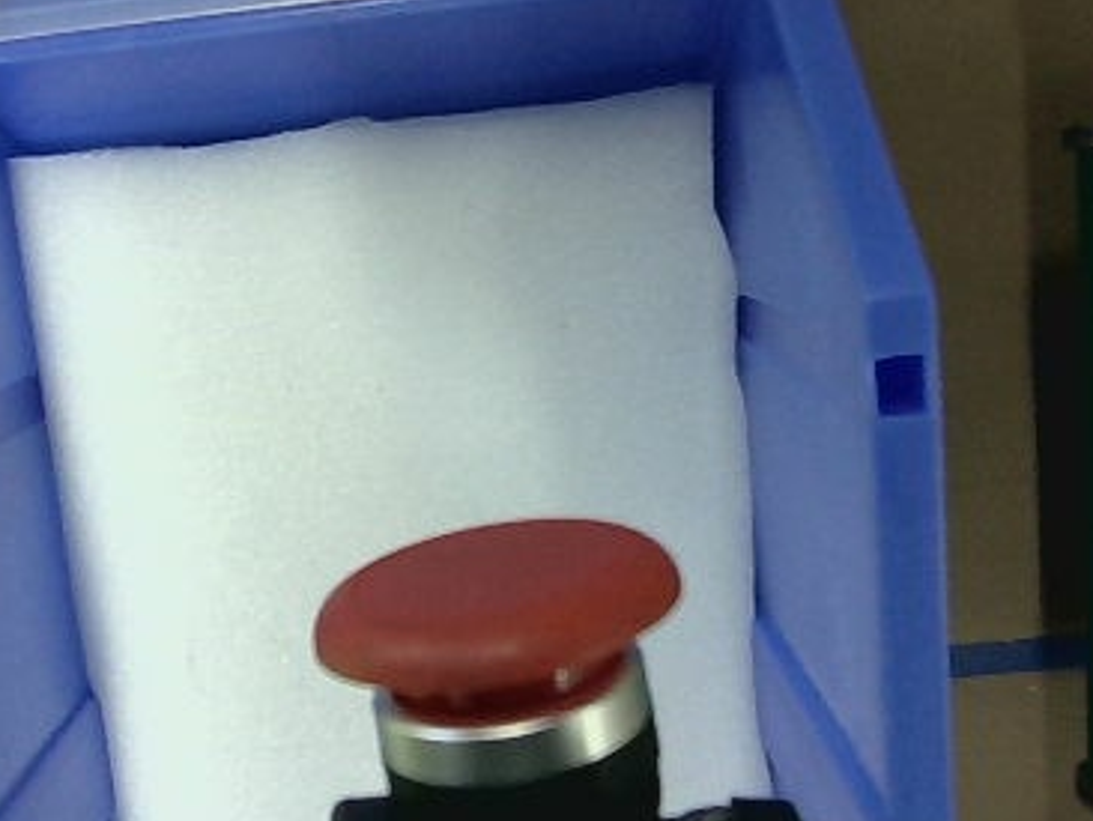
Is the width of the red button located at 485,622 above 20 mm? Write 1 for yes and 0 for no.

1

